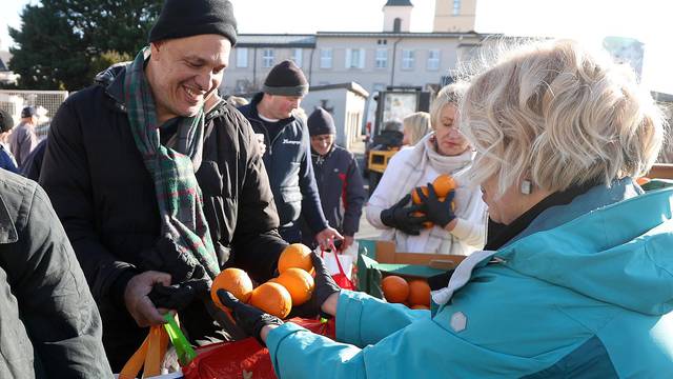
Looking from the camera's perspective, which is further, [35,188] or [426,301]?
[426,301]

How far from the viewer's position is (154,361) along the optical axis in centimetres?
148

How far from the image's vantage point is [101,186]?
1702 mm

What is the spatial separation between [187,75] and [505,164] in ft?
3.72

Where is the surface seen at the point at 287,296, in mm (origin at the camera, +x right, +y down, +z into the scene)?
(-159, 347, 1626)

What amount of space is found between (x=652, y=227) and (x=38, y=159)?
9.27ft

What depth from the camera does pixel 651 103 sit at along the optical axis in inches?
46.3

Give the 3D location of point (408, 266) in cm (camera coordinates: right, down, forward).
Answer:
(36, 39, 251)

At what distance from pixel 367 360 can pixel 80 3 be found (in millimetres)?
31433

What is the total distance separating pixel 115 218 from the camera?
5.63 ft

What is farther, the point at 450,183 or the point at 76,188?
the point at 450,183

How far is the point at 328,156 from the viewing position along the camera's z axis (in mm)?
4832

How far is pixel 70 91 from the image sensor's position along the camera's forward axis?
2609 cm

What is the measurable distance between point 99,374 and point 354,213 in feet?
12.8

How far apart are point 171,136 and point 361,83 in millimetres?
42091

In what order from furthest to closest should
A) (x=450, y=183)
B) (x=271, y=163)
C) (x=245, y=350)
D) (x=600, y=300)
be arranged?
(x=271, y=163) > (x=450, y=183) > (x=245, y=350) > (x=600, y=300)

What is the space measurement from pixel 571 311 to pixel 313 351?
0.63 metres

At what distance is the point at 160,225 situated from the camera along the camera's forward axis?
5.77 ft

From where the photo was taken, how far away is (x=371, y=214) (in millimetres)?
3234

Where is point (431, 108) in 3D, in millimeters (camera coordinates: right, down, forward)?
(580, -491, 3051)

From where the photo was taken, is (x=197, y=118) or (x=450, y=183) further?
(x=450, y=183)

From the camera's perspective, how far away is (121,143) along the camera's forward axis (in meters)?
1.72

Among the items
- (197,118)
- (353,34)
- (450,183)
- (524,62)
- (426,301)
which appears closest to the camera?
(524,62)
